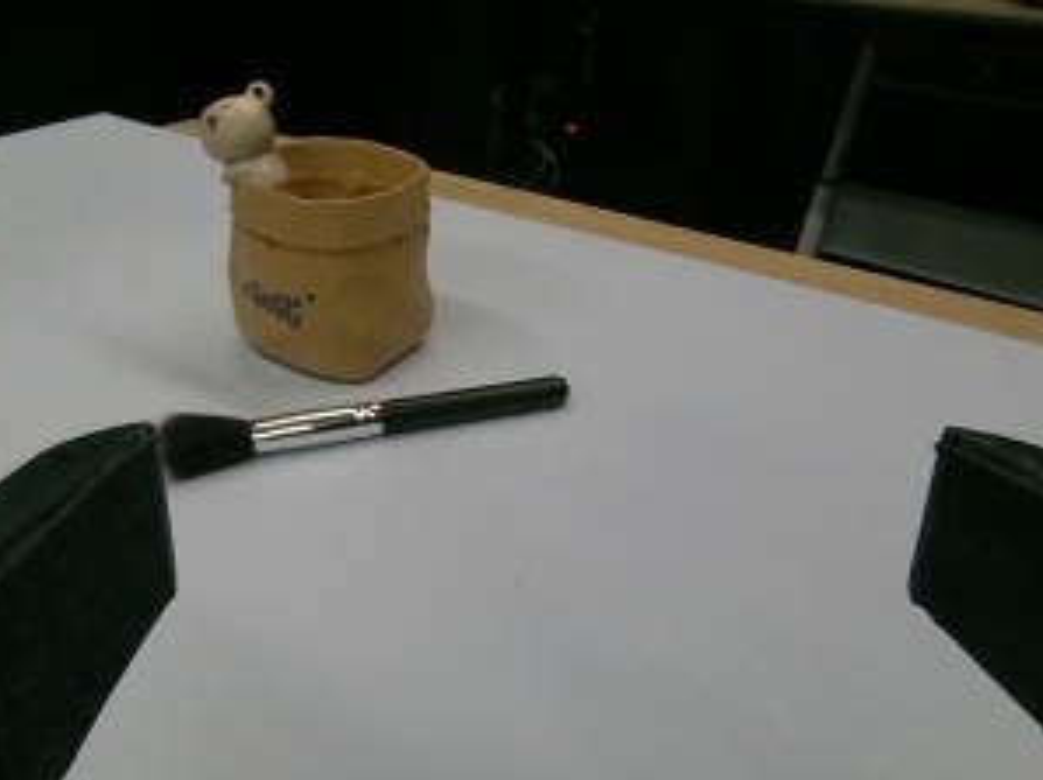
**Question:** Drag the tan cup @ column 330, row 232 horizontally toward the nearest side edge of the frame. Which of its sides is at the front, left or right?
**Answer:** left

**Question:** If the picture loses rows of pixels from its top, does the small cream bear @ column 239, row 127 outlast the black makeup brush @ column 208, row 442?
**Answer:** no

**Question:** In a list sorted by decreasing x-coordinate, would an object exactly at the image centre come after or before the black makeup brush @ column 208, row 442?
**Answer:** before

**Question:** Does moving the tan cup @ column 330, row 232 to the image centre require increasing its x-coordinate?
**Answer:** yes

